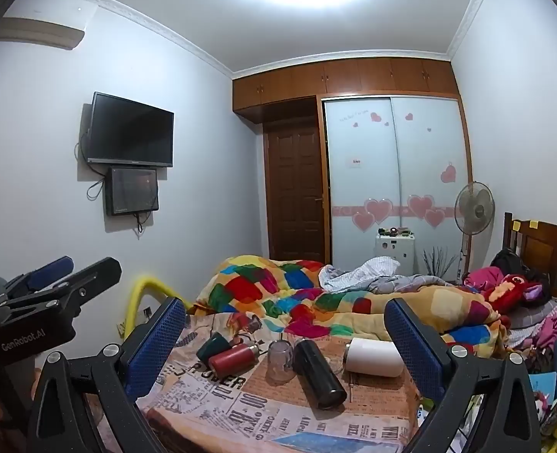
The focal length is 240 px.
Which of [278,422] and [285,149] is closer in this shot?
[278,422]

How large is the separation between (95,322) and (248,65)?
112.25 inches

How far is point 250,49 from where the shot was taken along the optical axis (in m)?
1.94

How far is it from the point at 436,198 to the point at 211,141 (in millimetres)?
2290

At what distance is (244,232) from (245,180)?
2.123ft

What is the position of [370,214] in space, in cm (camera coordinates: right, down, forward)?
(90.1, -11.7, 221.6)

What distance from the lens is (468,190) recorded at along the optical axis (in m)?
1.39

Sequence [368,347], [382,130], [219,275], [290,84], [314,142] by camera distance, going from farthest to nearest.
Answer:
[314,142] → [290,84] → [382,130] → [219,275] → [368,347]

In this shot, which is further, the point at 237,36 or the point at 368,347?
the point at 237,36

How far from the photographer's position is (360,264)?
2293 millimetres

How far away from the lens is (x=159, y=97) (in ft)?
4.91

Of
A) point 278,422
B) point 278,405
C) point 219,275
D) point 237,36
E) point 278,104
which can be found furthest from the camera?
point 278,104

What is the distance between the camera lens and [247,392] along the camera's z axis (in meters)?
0.44

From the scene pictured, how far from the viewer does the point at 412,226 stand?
2049 mm

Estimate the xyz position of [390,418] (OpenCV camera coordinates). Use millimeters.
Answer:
(215, 367, 303)

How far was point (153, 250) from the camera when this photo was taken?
60.39 inches

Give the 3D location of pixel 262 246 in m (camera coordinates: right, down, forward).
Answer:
(-0.228, 0.287, 3.349)

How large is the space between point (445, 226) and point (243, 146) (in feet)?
8.13

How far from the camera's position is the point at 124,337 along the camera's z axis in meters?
1.14

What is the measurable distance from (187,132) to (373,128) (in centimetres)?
175.8

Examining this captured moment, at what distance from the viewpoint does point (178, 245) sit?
70.36 inches

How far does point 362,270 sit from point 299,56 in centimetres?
231.8

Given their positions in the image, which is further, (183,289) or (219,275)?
(183,289)
